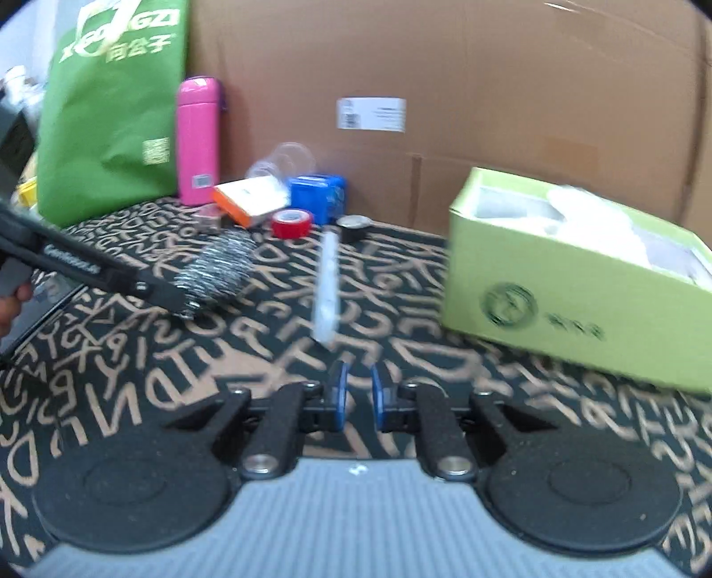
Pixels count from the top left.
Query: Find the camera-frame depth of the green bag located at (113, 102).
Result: around 34.2 centimetres
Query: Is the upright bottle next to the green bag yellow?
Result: No, it's pink.
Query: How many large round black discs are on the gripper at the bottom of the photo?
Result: There are two large round black discs.
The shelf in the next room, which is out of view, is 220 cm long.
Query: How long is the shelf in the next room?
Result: 220 cm
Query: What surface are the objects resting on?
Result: They are on a surface covered with a black cloth printed with tan letter-like shapes.
